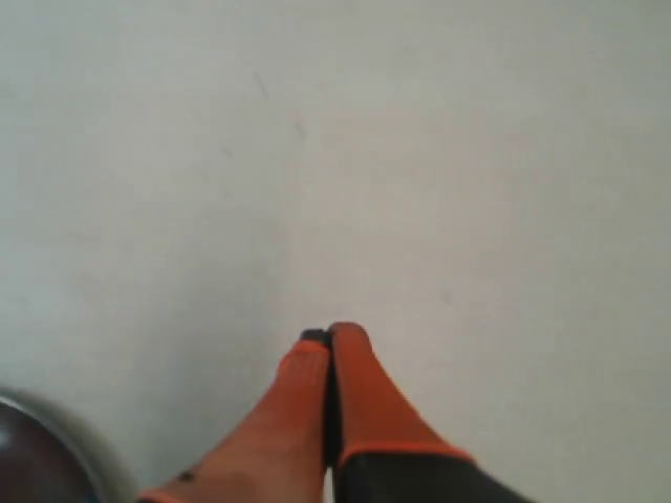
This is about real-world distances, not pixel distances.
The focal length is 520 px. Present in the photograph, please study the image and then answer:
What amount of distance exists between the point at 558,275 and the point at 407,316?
112mm

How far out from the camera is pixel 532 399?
13.40 inches

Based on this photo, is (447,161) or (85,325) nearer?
(85,325)

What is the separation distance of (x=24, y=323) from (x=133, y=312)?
72 mm

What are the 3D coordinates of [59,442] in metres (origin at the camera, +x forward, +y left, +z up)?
(0.327, 0.172, -0.133)

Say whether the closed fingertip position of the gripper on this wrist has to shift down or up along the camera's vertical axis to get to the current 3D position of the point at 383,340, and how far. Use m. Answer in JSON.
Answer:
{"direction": "down", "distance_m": 0.042}

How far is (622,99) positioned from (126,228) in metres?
0.397

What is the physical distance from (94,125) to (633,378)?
0.432 m

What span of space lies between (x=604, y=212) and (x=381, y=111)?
183 millimetres

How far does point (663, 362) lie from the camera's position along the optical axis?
34.8 cm

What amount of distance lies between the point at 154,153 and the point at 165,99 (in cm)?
5.1

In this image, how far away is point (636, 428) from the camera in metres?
0.335

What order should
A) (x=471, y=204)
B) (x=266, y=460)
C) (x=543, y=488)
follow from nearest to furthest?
(x=266, y=460), (x=543, y=488), (x=471, y=204)

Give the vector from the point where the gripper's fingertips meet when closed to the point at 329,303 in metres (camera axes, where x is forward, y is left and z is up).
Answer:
(0.239, 0.003, -0.019)

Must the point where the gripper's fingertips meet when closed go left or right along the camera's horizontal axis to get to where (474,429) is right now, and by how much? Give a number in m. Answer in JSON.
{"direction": "right", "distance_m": 0.091}

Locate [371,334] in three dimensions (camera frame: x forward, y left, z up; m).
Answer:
(0.352, -0.025, -0.071)

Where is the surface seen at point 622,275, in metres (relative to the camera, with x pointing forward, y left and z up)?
(0.367, -0.203, -0.031)

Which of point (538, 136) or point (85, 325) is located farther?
point (538, 136)

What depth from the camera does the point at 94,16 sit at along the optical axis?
0.454 m

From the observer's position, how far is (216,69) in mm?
431

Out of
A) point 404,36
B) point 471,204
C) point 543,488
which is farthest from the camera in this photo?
point 404,36

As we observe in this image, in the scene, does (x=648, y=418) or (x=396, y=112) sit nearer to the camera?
(x=648, y=418)

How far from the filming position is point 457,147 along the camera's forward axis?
1.319ft

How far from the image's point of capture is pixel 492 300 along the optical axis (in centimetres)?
36.1

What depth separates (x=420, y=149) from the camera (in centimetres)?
40.1

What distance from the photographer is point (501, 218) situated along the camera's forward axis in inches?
15.00

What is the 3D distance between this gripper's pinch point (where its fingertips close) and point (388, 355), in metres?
0.236
